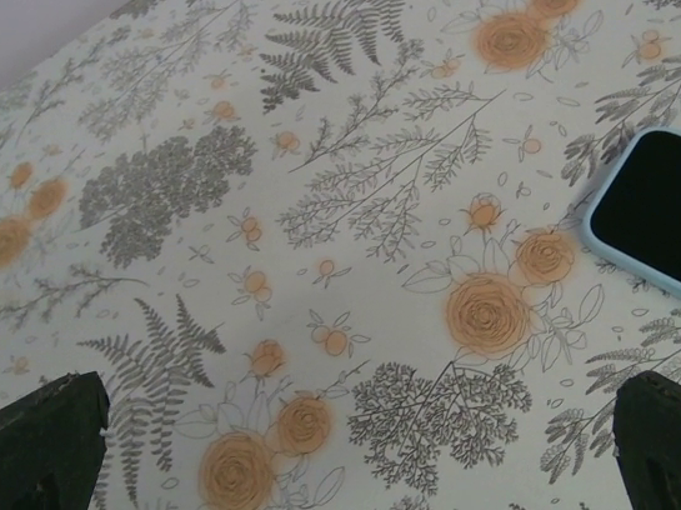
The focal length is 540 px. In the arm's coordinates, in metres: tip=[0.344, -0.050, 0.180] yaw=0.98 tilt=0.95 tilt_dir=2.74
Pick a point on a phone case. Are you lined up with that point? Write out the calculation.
Phone case: pixel (664, 281)
Going straight down, the gripper lands at: (459, 458)
Error right in the picture ≈ 0.099 m
Error up in the picture ≈ 0.069 m
Picture right, in the arm's axes = (cos(yaw), sin(yaw)) = (cos(0.98), sin(0.98)) = (0.557, 0.830)
Picture up, in the arm's axes = (-sin(yaw), cos(yaw)) = (-0.830, 0.557)
Move = error right · picture right + error up · picture up = 0.099 · (0.557, 0.830) + 0.069 · (-0.830, 0.557) = (-0.002, 0.121) m
New position = tip + move = (0.344, -0.050) + (-0.002, 0.121) = (0.342, 0.071) m
Length of the move = √((-0.002)² + 0.121²) = 0.121 m
Lined up (within 0.02 m)? 0.121 ≥ 0.02, so no
